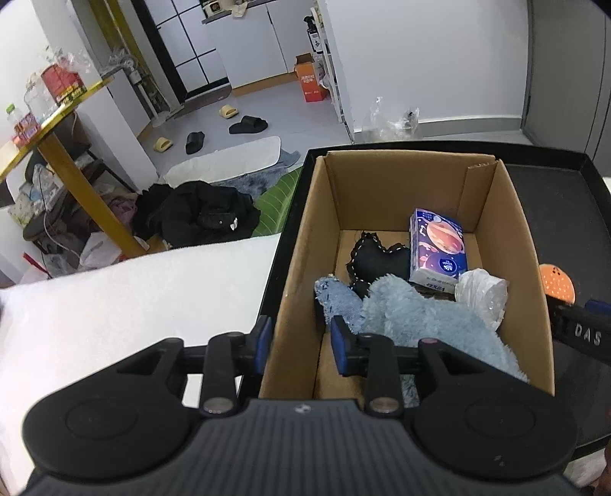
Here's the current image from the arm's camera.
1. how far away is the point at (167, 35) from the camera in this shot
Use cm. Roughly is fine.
approximately 182 centimeters
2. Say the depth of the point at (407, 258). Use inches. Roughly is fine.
approximately 9 inches
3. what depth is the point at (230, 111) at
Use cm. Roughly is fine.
approximately 171 centimeters
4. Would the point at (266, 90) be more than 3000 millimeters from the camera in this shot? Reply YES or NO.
NO
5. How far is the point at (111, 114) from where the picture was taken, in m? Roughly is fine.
approximately 1.04 meters
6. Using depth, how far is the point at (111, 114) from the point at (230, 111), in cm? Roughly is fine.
approximately 85 centimeters
